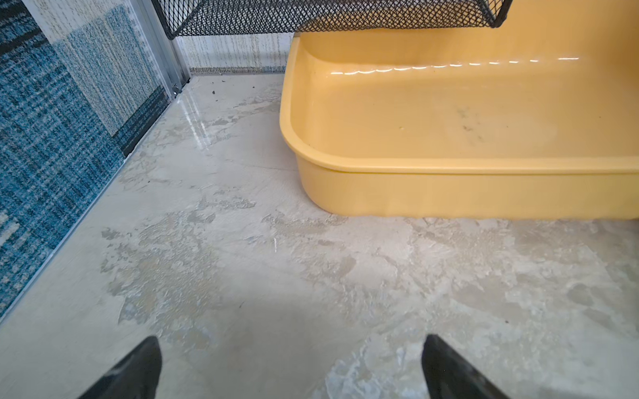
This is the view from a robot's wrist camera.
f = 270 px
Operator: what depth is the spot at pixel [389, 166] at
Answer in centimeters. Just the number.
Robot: 15.7
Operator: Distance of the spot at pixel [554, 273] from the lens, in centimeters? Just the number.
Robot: 18.1
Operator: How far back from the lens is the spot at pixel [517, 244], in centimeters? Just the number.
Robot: 19.3
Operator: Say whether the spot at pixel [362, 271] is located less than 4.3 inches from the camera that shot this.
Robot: no
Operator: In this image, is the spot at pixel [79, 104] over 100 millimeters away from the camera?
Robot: yes
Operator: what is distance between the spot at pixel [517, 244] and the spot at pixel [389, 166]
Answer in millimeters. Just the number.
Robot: 109
